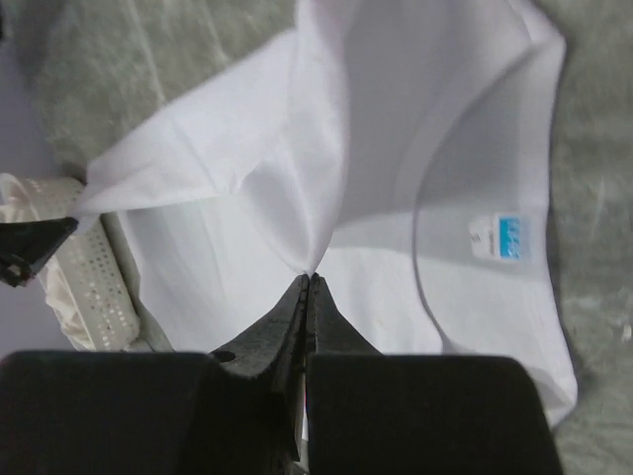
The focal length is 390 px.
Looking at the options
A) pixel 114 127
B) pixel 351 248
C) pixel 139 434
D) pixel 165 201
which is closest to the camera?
pixel 139 434

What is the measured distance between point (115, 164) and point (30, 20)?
0.833 ft

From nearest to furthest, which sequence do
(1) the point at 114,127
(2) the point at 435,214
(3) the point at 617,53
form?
1. (3) the point at 617,53
2. (2) the point at 435,214
3. (1) the point at 114,127

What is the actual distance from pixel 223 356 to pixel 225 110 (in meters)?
0.283

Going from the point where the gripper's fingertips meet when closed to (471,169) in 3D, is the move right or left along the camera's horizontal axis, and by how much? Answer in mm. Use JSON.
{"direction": "right", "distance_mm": 81}

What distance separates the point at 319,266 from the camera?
0.308 m

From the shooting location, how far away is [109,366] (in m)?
0.033

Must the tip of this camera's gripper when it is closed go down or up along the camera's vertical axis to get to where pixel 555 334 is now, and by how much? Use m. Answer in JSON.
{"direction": "down", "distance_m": 0.033}

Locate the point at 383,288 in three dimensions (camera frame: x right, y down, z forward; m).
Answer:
(0.041, 0.037, 0.271)

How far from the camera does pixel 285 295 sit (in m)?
0.116

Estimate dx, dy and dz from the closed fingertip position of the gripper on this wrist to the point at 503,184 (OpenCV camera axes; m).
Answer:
(0.094, -0.044, 0.043)

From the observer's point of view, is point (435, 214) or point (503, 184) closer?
point (503, 184)

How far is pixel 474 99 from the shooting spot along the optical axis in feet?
0.615

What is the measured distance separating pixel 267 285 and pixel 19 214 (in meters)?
0.430

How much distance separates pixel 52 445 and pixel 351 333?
6.5 cm

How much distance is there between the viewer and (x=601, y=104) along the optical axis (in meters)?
0.156

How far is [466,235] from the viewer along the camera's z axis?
0.215 m

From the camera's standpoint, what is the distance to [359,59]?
0.220 meters

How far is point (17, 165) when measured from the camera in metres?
0.712

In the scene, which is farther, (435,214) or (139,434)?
(435,214)

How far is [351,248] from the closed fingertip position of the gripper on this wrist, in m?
0.131

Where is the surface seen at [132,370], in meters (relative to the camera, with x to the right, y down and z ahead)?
(-0.016, 0.011, 0.033)

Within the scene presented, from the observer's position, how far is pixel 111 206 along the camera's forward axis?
1.649 ft

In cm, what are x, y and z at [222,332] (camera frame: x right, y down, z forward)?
(-12.6, 11.8, 47.7)

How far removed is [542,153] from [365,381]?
0.591ft

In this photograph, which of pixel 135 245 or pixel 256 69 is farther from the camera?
pixel 135 245

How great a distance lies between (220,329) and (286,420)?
0.444 metres
